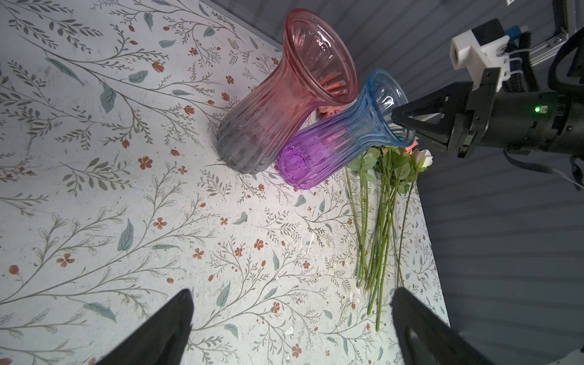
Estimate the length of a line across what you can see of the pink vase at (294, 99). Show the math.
Actual size ≈ 21.5 cm
Endpoints: (249, 173), (336, 33)
Size in the image = √((336 − 249)² + (173 − 33)²) = 165 px
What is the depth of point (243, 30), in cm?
44.8
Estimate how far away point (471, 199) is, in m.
0.682
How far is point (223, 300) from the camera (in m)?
0.288
